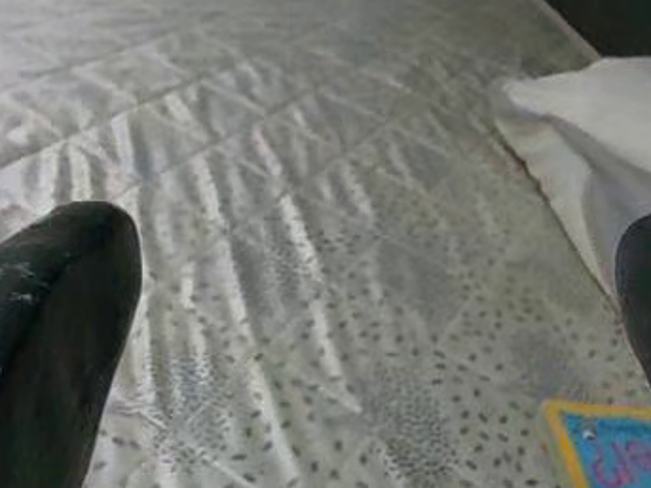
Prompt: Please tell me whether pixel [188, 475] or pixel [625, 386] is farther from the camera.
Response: pixel [625, 386]

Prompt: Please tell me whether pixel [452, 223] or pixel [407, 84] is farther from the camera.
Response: pixel [407, 84]

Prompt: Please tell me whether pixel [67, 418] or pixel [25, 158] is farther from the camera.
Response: pixel [25, 158]

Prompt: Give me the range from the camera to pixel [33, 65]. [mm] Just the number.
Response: 798

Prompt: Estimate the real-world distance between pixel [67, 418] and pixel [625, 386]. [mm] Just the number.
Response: 633

